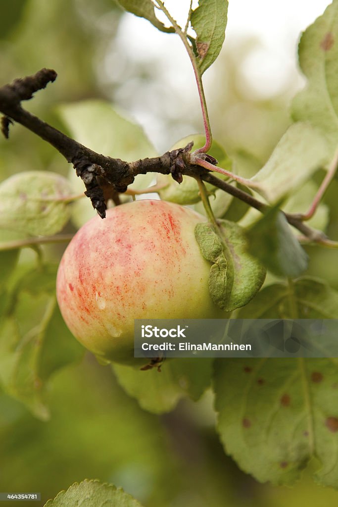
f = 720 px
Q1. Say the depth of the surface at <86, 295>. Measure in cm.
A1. 29 cm

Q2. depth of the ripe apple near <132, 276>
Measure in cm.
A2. 28 cm

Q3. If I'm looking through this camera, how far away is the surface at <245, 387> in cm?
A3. 34 cm

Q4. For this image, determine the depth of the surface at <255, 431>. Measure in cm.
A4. 34 cm

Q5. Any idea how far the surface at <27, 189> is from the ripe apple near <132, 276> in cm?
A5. 9 cm

